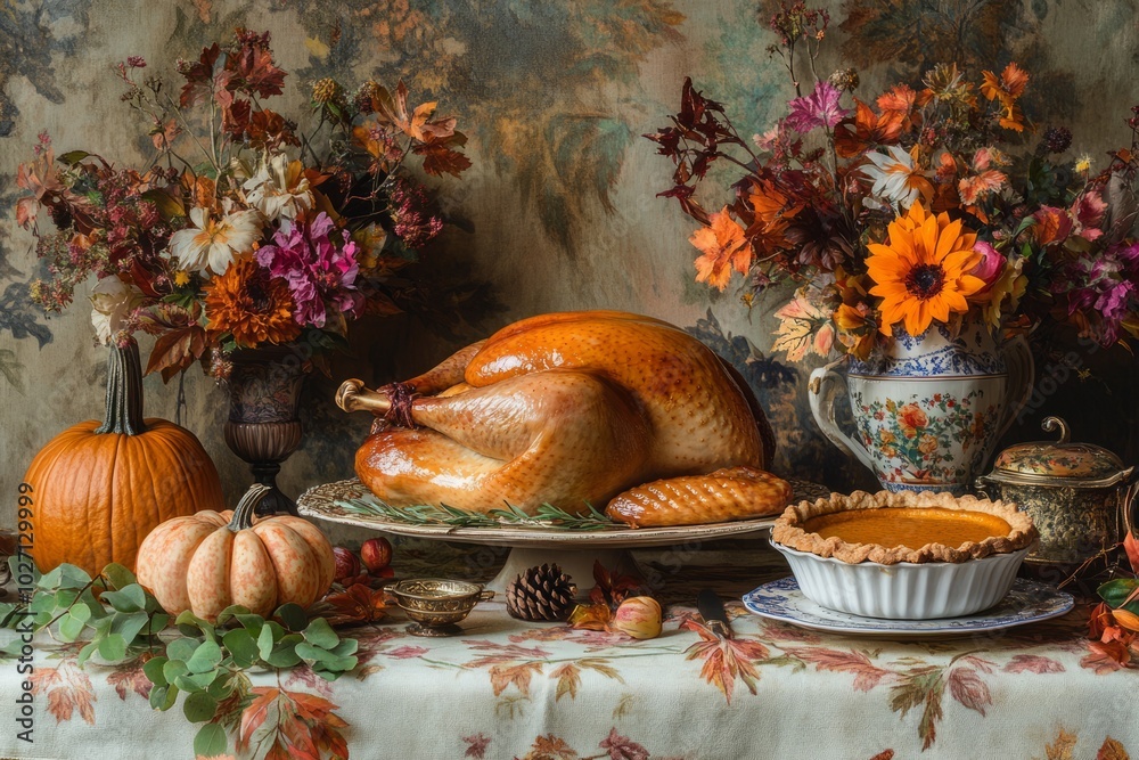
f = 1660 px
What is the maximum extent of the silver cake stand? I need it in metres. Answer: 0.46 meters
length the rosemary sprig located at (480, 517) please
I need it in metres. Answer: 0.25 meters
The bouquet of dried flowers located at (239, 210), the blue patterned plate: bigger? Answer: the bouquet of dried flowers
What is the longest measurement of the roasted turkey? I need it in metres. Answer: 0.36 meters
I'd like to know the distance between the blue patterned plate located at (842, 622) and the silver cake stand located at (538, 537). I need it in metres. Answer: 0.27 meters
